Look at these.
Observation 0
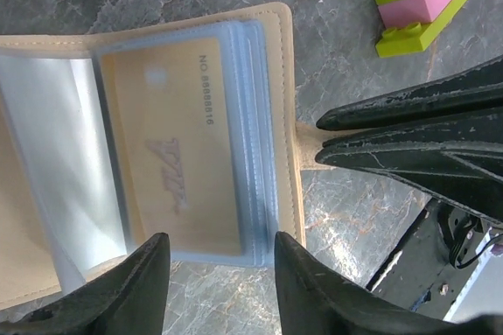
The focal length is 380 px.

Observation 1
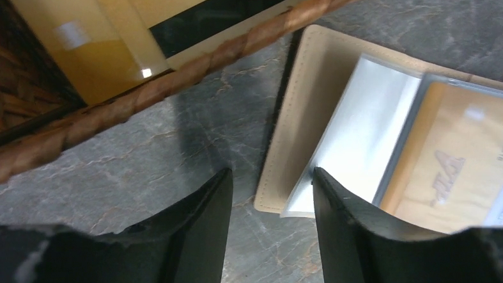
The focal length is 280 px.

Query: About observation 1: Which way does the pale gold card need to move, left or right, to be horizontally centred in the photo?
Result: Left.
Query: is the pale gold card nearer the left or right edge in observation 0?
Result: Left.
